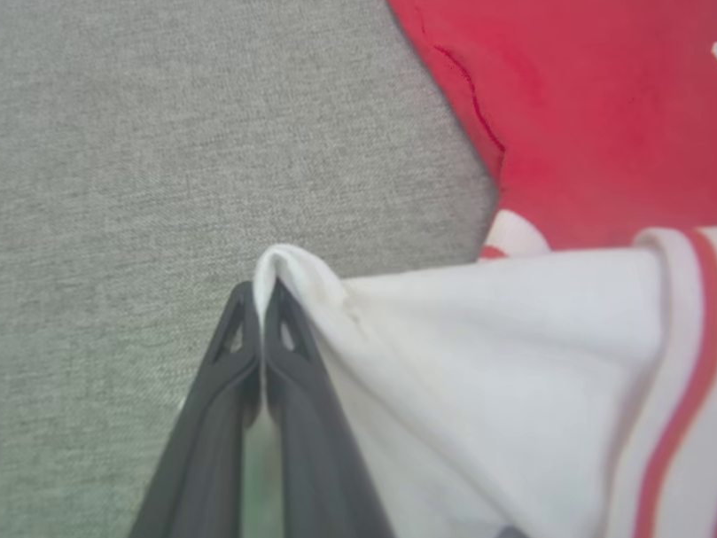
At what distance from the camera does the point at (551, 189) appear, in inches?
It's about 4.9 inches away.
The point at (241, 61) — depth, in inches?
5.7 inches from the camera.
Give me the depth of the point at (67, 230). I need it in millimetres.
The camera is 110 millimetres from the point at (67, 230).
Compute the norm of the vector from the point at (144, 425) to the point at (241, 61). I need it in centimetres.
I get 12.2 centimetres.
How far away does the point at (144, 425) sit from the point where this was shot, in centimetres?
Roughly 9.2 centimetres from the viewpoint.
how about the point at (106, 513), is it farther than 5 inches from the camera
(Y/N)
N
